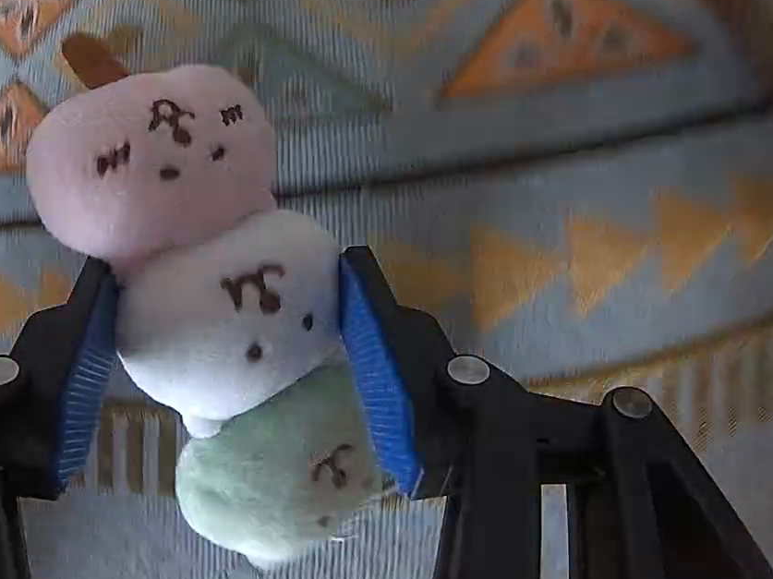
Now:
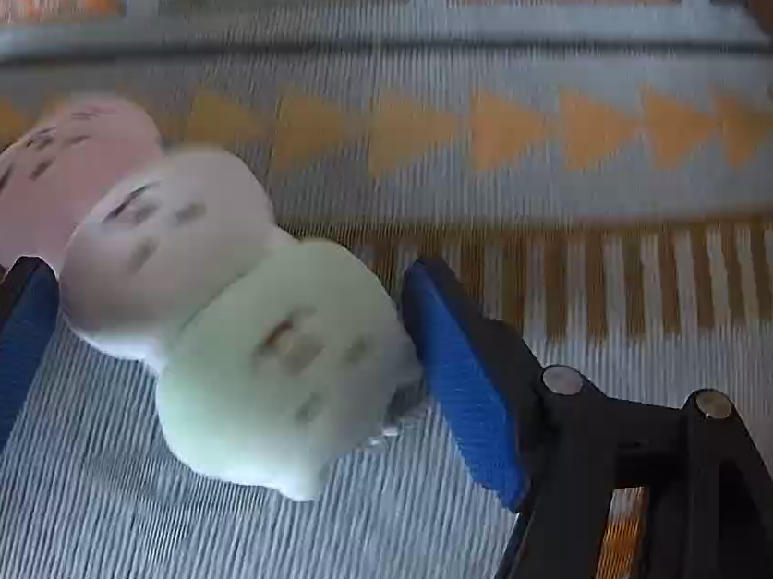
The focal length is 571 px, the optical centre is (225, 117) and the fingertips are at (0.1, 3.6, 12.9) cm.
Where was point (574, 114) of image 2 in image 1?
[581, 241]
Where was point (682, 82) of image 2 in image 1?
[698, 173]
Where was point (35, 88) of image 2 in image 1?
[28, 257]
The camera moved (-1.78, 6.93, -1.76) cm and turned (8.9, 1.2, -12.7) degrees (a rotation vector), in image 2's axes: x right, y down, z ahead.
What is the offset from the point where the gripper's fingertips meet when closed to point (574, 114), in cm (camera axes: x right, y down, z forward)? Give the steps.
Match in image 1: (581, 241)
Lens distortion: too large to triangulate
Depth ≈ 13.3 cm
Right of the camera ≈ 9.4 cm
Down from the camera ≈ -0.1 cm
From the fingertips = (right, down, depth) - fingertips = (9.4, -0.1, 13.3) - (0.1, 3.6, 12.9) = (9.3, -3.7, 0.4) cm
If I closed now, would that point be between the fingertips? no
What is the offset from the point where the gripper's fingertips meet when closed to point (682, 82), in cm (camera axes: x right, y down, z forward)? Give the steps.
Match in image 1: (698, 173)
Lens distortion: too large to triangulate
Depth ≈ 12.7 cm
Right of the camera ≈ 13.3 cm
Down from the camera ≈ -1.0 cm
From the fingertips = (right, down, depth) - fingertips = (13.3, -1.0, 12.7) - (0.1, 3.6, 12.9) = (13.2, -4.6, -0.2) cm
If I closed now, would that point be between the fingertips? no
